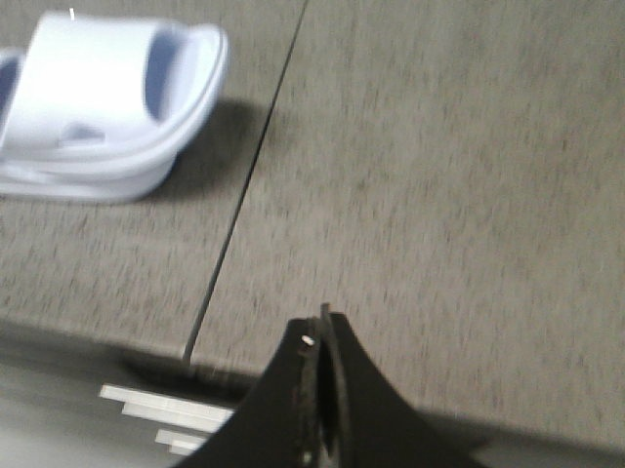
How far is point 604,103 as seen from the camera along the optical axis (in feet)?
1.360

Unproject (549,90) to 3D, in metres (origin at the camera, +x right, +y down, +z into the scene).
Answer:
(0.209, -0.116, 0.423)

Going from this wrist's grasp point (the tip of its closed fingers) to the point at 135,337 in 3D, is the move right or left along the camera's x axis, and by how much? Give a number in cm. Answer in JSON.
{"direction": "left", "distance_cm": 10.9}

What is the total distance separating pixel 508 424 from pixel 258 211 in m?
0.206

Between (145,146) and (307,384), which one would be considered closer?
(307,384)

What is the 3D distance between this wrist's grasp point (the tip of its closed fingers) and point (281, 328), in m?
0.187

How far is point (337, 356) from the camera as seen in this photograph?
3.61 inches

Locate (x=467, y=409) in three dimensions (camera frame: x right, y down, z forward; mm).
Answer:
(89, 106, 274)

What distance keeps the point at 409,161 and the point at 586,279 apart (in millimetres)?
146

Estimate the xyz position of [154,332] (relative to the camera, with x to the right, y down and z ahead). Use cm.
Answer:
(-9.5, 6.8, 29.7)

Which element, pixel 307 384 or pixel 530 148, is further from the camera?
pixel 530 148

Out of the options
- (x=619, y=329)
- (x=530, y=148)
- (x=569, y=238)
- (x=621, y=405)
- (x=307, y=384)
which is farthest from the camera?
(x=530, y=148)

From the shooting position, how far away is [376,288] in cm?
31.5

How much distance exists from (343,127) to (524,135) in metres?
0.147

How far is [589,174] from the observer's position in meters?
0.371

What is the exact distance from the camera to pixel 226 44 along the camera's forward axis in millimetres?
313

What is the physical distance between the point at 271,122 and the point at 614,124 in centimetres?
28.3

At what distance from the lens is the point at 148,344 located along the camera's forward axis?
29.4 centimetres

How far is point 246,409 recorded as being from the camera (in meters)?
0.076

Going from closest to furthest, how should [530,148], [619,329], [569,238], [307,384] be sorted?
[307,384] < [619,329] < [569,238] < [530,148]

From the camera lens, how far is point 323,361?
9.6 centimetres

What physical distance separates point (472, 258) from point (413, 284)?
4.6 cm

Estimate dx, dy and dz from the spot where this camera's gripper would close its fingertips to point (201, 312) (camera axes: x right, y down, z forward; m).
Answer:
(-0.071, 0.025, 0.189)

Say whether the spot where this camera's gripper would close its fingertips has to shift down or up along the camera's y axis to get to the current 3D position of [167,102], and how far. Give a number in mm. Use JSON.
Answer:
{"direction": "up", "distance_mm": 109}

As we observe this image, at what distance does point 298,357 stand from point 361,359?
0.040 ft

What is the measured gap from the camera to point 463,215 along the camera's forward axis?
0.347 meters

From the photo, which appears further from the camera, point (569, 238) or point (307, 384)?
point (569, 238)
